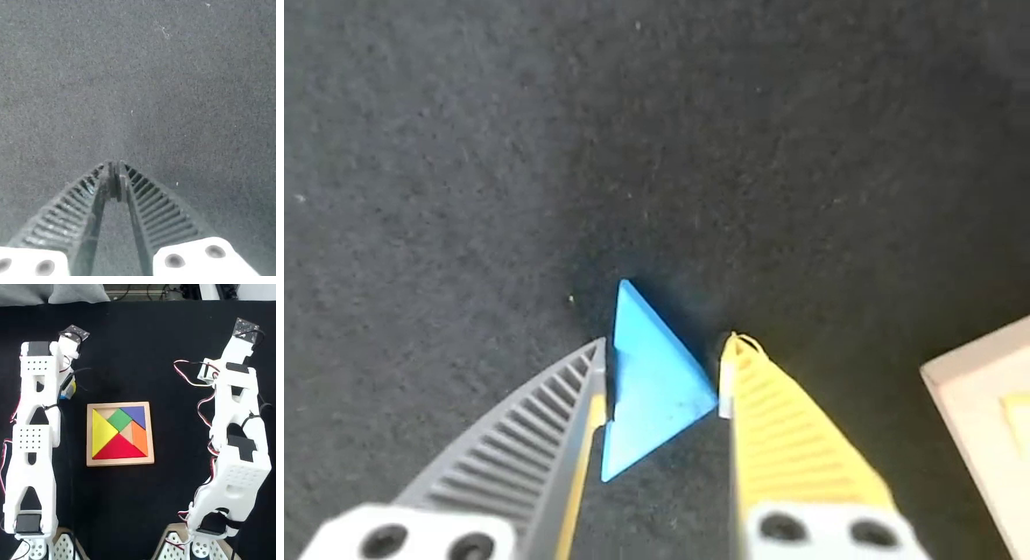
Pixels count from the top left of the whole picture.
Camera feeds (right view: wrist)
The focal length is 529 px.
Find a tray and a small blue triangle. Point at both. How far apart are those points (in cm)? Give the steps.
Tray: pixel (974, 396), depth ≈ 10.5 cm
Small blue triangle: pixel (651, 387), depth ≈ 11.0 cm
Offset in the image plane ≈ 6.3 cm
Depth offset = 11.0 − 10.5 = 0.5 cm
Total distance = √(offset in the image plane² + depth offset²) = √(6.3² + 0.5²) = 6.3 cm
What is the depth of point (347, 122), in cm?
9.3
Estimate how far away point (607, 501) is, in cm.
12.6
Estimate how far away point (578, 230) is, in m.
0.10
